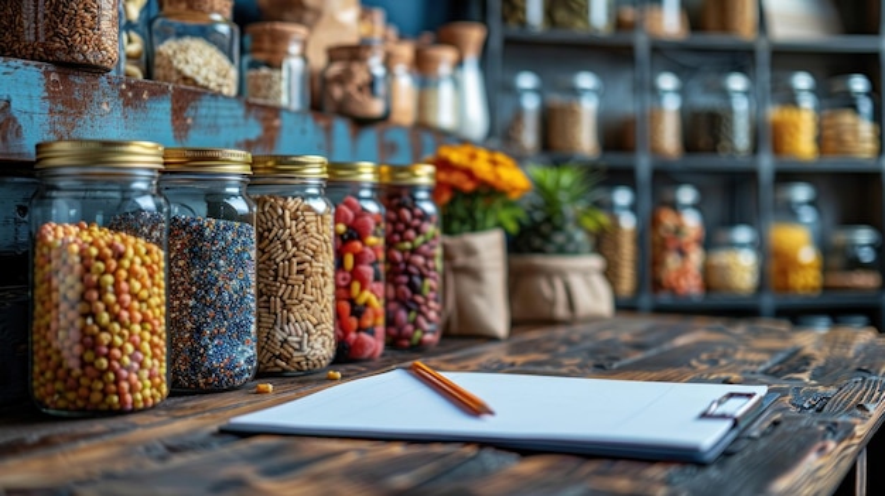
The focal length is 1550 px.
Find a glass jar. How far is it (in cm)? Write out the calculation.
Pixel: (98, 277)
Edges: (95, 413), (98, 142)
Apparent span = √((98 − 95)² + (413 − 142)²) = 271 px
Physical span ≈ 18.0 cm
Distance from the camera = focal length × physical span / apparent span = 1550 × 18.0 / 271 = 103.0 cm
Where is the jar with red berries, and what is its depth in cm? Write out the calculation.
Pixel: (358, 260)
Edges: (355, 163), (361, 359)
Apparent span = √((361 − 355)² + (359 − 163)²) = 196 px
Physical span ≈ 16.6 cm
Distance from the camera = focal length × physical span / apparent span = 1550 × 16.6 / 196 = 131.3 cm
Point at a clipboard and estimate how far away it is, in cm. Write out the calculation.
Pixel: (526, 416)
Edges: (229, 420), (759, 411)
Apparent span = √((759 − 229)² + (420 − 411)²) = 530 px
Physical span ≈ 34.6 cm
Distance from the camera = focal length × physical span / apparent span = 1550 × 34.6 / 530 = 101.2 cm
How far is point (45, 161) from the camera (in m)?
1.04
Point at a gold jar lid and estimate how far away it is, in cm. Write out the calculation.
Pixel: (99, 154)
Edges: (37, 153), (161, 154)
Apparent span = √((161 − 37)² + (154 − 153)²) = 124 px
Physical span ≈ 8.3 cm
Distance from the camera = focal length × physical span / apparent span = 1550 × 8.3 / 124 = 103.8 cm
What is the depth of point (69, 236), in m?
1.03
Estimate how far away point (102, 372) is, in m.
1.02
